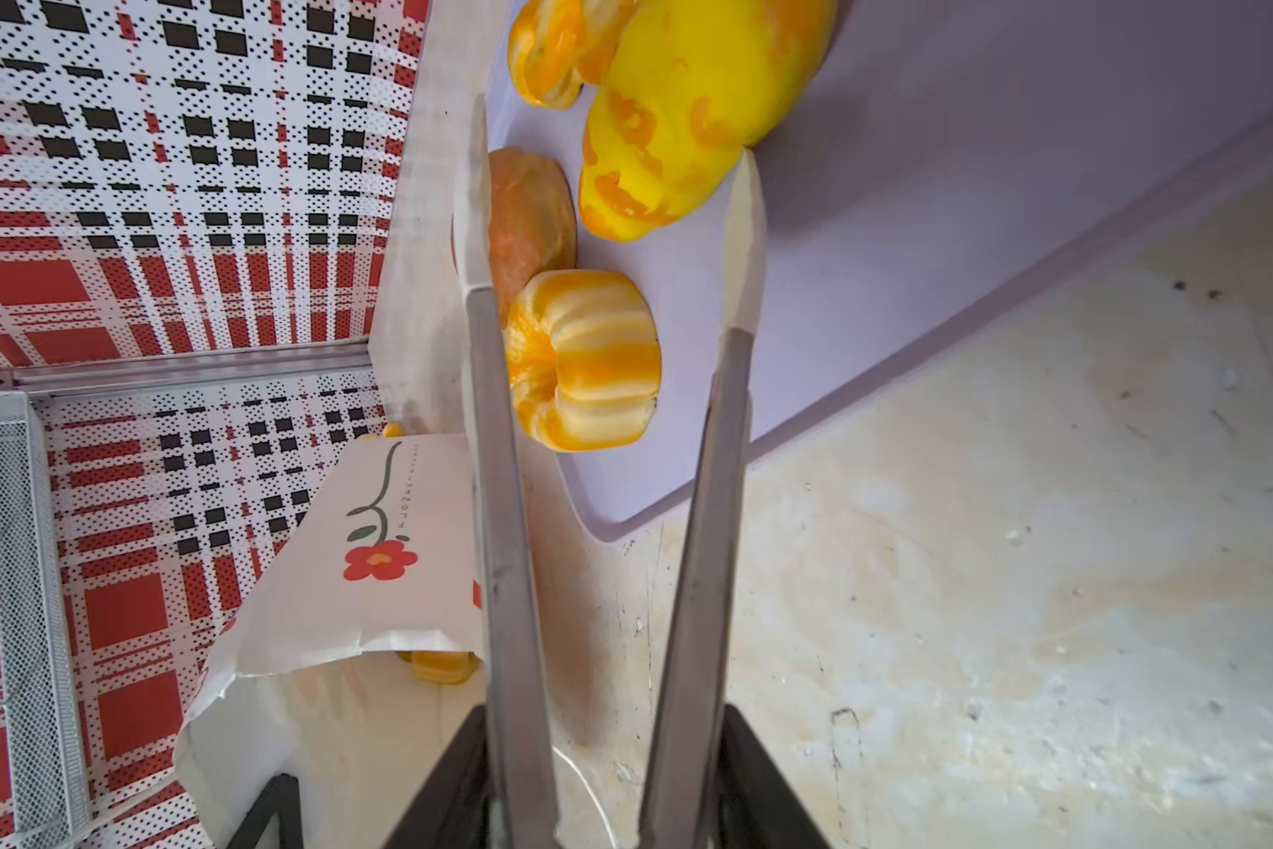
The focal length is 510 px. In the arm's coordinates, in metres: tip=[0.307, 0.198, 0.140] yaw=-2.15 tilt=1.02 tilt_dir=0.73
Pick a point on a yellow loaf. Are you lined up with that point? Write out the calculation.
Yellow loaf: at (675, 119)
Where the gripper would land if lowered straight down: (930, 560)
Offset right in the picture ≈ -0.069 m
Offset up in the picture ≈ 0.126 m
Picture right, in the arm's axes = (cos(yaw), sin(yaw)) = (cos(-2.15), sin(-2.15)) = (-0.547, -0.837)
Picture up, in the arm's axes = (-sin(yaw), cos(yaw)) = (0.837, -0.547)
Move = offset right × picture right + offset up × picture up = -0.069 × (-0.547, -0.837) + 0.126 × (0.837, -0.547) = (0.143, -0.011) m
New position = tip + move = (0.307, 0.198) + (0.143, -0.011) = (0.450, 0.187) m
Length of the move = √(0.143² + (-0.011)²) = 0.143 m
Lined up (within 0.02 m)? 0.143 ≥ 0.02, so no
